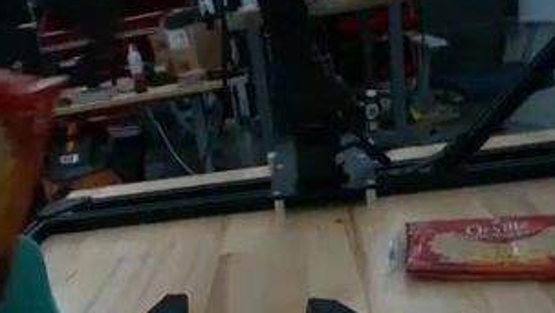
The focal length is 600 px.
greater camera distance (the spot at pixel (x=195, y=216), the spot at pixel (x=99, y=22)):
spot at pixel (x=195, y=216)
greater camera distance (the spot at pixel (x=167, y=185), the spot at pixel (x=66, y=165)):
spot at pixel (x=66, y=165)
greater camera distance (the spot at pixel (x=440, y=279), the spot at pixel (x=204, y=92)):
spot at pixel (x=204, y=92)
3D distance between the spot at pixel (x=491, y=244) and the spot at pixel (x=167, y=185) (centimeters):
46.3
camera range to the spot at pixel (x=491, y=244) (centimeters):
54.4
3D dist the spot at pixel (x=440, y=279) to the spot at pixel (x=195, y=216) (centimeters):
33.4
